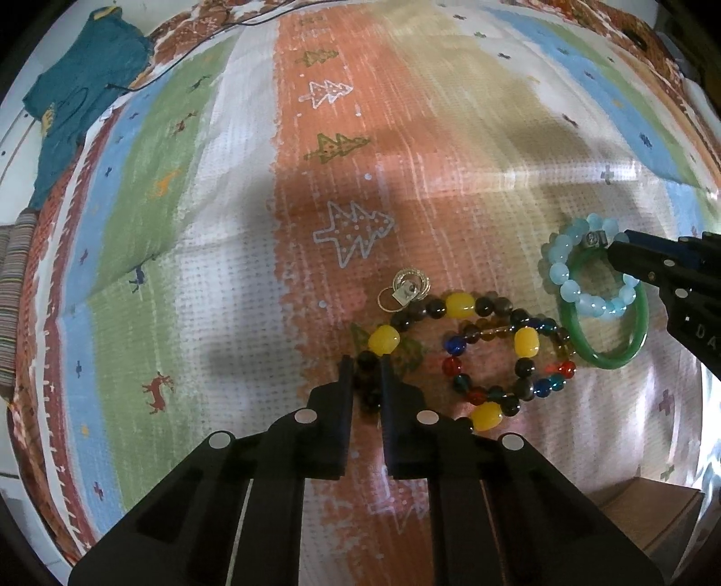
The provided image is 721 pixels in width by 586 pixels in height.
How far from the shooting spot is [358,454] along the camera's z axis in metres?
0.108

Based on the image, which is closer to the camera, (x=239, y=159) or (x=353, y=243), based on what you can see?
(x=353, y=243)

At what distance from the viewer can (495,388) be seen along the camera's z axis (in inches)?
4.43

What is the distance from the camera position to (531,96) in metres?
0.155

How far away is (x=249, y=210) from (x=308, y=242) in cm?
4.4

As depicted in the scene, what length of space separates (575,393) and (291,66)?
1.087 feet

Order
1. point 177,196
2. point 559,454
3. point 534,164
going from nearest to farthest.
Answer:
point 559,454, point 534,164, point 177,196

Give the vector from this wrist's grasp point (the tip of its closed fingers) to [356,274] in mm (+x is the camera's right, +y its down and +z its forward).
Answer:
(-4, -46, 4)

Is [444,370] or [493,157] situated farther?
[493,157]

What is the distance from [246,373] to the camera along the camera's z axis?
0.404ft

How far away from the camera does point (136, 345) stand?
133 millimetres

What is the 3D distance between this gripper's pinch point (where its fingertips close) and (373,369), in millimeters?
12

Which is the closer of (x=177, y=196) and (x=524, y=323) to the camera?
(x=524, y=323)

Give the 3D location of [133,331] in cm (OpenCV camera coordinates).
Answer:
(-15.4, 2.3, 13.6)

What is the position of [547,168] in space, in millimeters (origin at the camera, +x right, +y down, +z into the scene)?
(117, -83, 136)

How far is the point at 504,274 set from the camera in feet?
0.423

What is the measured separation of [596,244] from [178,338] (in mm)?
248

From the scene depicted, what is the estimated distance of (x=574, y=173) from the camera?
0.134 meters

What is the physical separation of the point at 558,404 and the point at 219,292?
18.8 centimetres

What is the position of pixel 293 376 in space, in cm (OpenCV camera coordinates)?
(-3.3, 3.7, 12.1)

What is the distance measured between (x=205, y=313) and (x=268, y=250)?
1.92 inches

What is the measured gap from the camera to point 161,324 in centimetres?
13.3

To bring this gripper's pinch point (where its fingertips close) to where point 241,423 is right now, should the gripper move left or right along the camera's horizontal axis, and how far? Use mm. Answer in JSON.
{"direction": "left", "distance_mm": 61}

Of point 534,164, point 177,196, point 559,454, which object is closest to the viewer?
point 559,454

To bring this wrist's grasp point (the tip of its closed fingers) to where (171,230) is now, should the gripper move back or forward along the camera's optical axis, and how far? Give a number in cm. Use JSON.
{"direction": "forward", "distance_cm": 1.9}

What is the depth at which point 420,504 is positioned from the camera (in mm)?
102

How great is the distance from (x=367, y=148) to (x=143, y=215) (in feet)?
0.584
